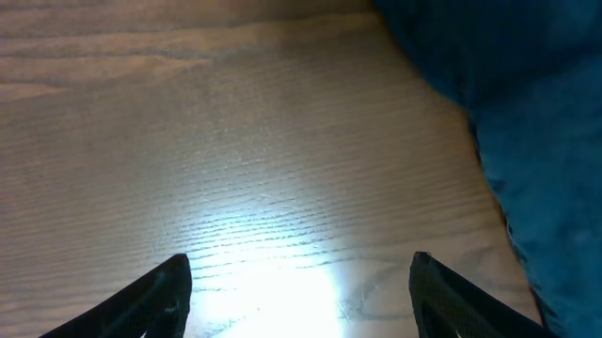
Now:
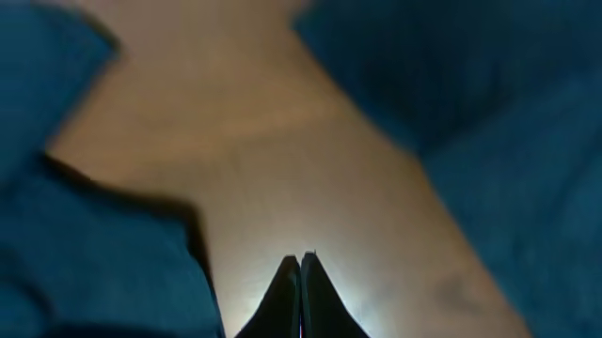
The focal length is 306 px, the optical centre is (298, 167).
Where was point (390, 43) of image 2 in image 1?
out of view
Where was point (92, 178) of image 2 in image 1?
out of view
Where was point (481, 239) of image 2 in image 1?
[524, 213]
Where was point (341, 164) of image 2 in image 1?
[358, 104]
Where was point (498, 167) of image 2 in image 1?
[573, 126]
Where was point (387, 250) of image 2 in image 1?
[402, 218]
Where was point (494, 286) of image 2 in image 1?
[513, 259]
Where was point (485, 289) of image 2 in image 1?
[504, 262]
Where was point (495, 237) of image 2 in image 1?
[543, 211]
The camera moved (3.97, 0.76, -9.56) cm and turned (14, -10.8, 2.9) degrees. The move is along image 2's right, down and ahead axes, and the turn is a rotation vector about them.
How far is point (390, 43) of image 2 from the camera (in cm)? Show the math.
Match in image 1: out of view, so can't triangulate
Estimated depth ≈ 30.2 cm
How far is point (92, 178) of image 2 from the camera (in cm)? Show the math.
Match in image 1: out of view, so can't triangulate
Estimated depth ≈ 35.0 cm
